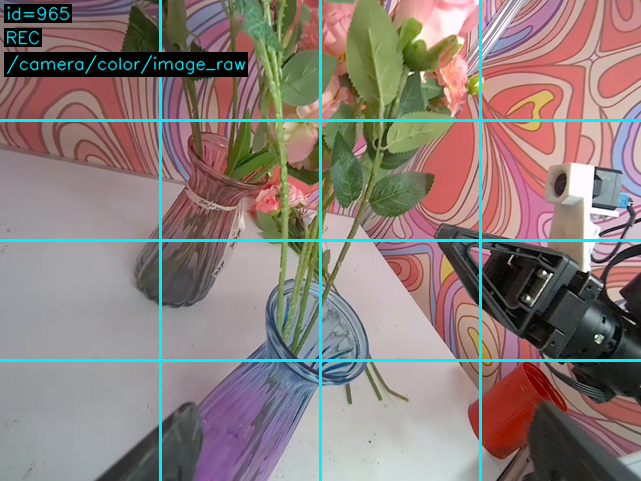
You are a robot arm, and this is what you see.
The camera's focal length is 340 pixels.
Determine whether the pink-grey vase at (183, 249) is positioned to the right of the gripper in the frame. No
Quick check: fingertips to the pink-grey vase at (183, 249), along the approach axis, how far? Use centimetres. 31.4 cm
